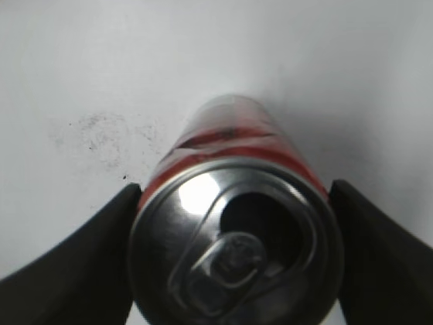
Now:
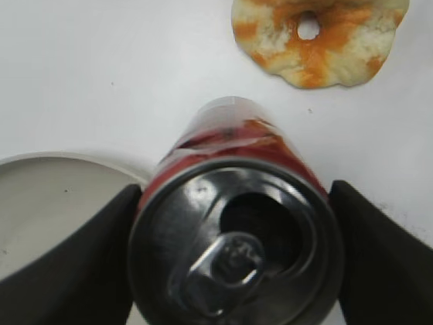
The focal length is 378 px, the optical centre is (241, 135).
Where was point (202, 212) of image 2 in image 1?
moved
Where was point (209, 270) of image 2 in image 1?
moved
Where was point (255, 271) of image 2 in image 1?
moved
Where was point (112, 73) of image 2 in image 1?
out of view
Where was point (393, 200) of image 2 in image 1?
[100, 108]
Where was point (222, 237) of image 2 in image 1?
moved
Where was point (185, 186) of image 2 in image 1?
moved
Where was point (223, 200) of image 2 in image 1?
moved
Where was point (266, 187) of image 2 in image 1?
moved
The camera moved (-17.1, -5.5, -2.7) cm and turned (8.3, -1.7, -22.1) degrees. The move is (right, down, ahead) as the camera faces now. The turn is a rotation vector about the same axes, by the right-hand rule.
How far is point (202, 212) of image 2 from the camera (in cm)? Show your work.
In image 1: it moved, so can't triangulate
Depth ≈ 8.5 cm
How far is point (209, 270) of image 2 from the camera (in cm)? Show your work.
In image 1: it moved, so can't triangulate
Depth ≈ 8.0 cm
